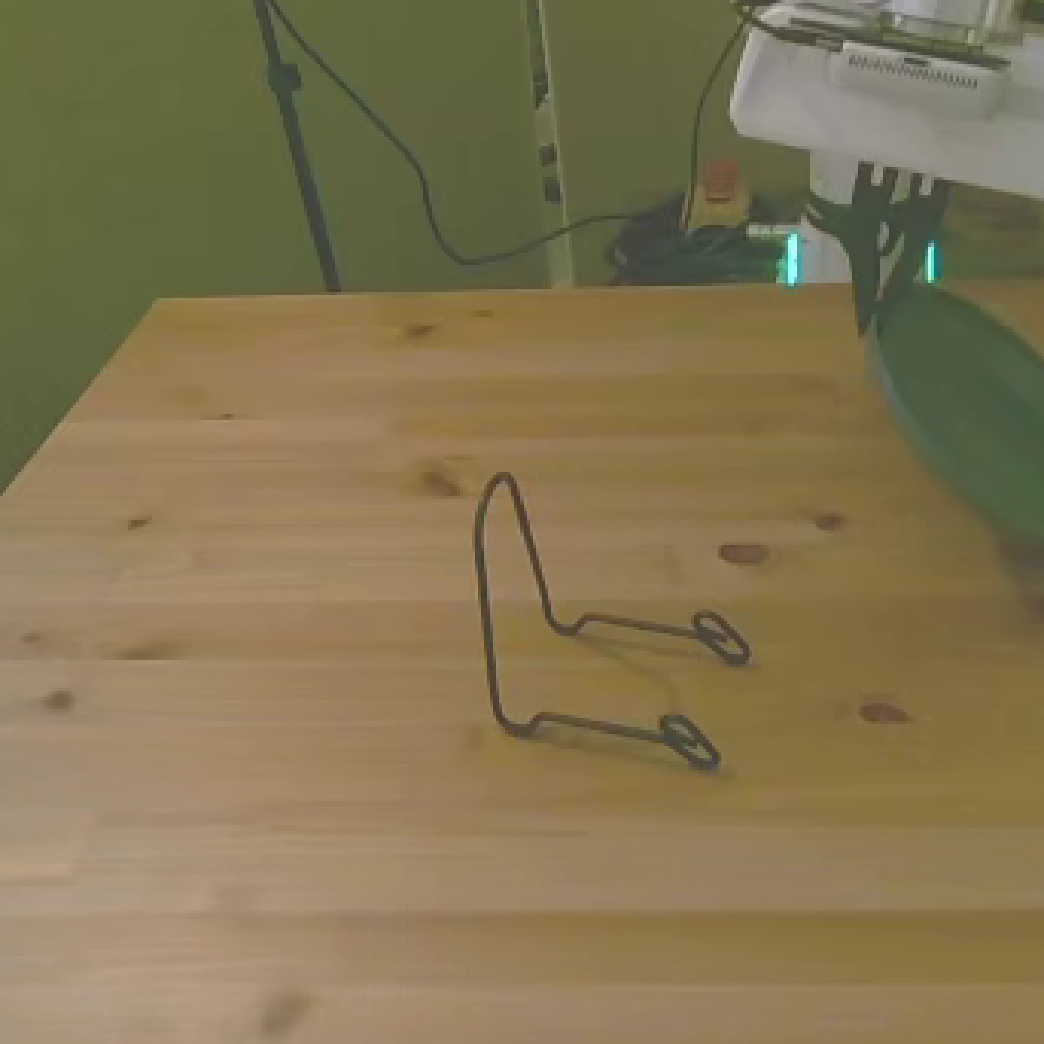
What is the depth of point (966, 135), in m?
0.61
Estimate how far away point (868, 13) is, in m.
0.59
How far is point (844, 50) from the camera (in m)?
0.62
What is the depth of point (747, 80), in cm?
63.4
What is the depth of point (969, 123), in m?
0.61
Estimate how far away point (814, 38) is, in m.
0.62
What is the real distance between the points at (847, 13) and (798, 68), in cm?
4.1
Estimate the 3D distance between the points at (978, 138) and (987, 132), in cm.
0.5
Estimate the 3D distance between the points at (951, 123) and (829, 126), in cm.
6.4
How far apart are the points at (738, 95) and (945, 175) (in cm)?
11.9
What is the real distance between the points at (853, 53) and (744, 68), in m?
0.06
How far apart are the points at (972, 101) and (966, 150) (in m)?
0.03
